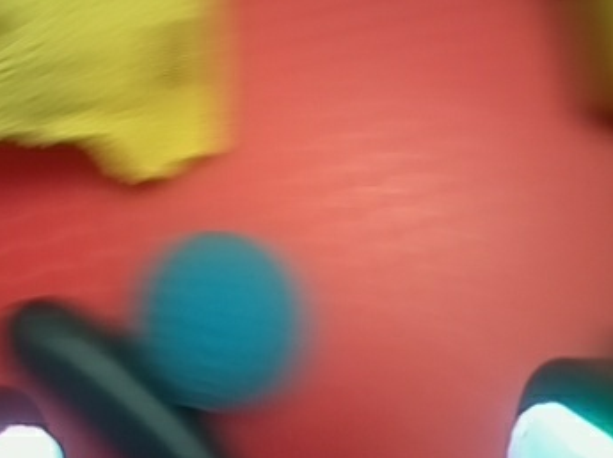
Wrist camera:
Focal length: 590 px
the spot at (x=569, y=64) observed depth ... 16.8 cm.
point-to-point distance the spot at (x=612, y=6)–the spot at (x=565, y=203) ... 5.7 cm.
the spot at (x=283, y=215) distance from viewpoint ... 15.6 cm.
